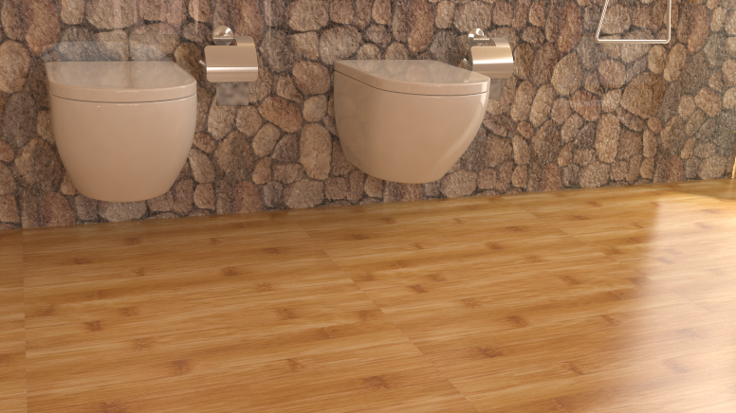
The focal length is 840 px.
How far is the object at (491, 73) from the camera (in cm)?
285.8
